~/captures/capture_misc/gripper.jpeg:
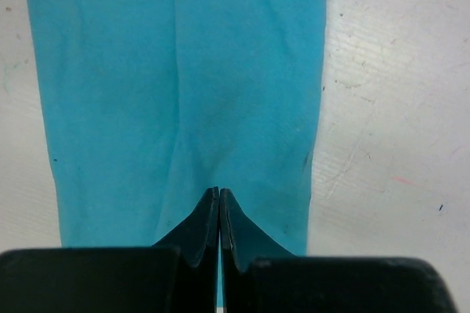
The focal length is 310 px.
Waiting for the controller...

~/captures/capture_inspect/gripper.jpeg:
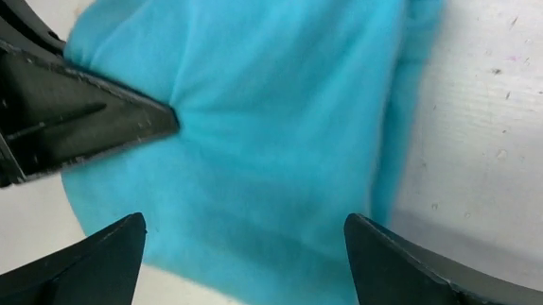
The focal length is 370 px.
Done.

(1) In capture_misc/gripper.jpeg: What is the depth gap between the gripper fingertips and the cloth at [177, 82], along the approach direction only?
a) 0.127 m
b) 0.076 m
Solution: b
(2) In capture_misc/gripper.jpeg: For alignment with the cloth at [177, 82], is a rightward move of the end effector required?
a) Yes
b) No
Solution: b
